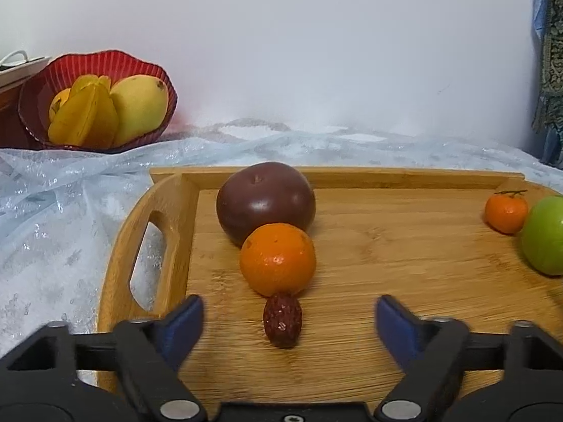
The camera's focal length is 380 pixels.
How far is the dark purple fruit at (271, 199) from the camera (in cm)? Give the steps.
Physical span ≈ 6.4 cm
Opposite edges: (216, 212), (312, 190)
Apparent span = √((312 - 216)² + (212 - 190)²) = 98 px
Depth = focal length · physical span / apparent span = 380 · 6.4 / 98 = 24.8 cm
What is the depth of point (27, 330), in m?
0.177
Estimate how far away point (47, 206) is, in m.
0.293
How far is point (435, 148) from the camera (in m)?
0.520
